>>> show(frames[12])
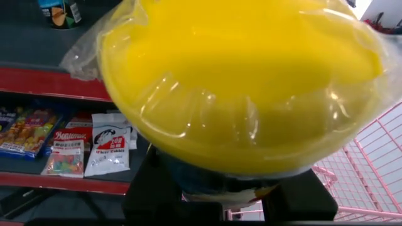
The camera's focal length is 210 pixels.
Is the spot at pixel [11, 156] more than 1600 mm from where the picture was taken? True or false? False
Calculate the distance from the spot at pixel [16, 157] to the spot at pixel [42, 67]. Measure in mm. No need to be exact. 514
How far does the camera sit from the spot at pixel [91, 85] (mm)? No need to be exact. 335
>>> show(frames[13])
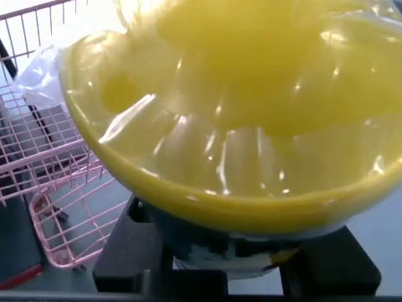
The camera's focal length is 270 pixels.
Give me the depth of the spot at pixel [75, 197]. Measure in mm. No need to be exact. 1043
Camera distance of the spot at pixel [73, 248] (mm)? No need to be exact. 923
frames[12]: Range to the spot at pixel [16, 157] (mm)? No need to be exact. 663
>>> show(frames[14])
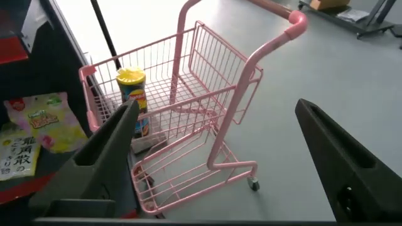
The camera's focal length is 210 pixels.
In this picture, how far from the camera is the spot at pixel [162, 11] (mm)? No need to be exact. 2890
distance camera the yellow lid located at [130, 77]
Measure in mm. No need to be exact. 486
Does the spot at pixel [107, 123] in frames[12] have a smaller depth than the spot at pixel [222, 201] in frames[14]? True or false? True
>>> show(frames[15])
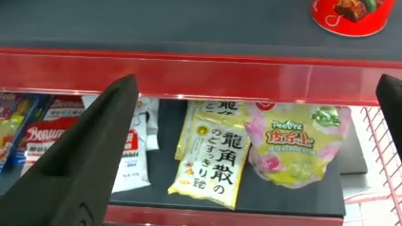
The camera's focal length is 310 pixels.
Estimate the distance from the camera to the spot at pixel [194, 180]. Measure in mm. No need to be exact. 608
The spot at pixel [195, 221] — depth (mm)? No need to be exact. 623
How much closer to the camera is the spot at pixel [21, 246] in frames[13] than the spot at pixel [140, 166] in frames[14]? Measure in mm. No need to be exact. 267
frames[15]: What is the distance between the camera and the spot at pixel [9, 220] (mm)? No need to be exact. 70
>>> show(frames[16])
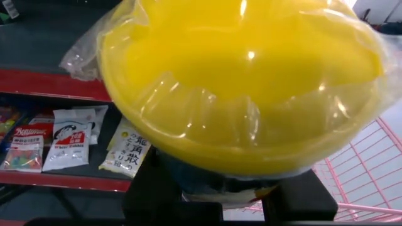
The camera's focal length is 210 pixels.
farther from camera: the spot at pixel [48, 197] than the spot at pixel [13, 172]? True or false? True
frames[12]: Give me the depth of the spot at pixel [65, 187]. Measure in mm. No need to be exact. 651
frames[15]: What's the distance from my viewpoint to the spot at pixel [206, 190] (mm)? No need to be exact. 599
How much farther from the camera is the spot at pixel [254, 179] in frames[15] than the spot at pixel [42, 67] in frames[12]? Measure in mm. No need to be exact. 280
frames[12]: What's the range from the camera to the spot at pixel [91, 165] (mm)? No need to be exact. 654
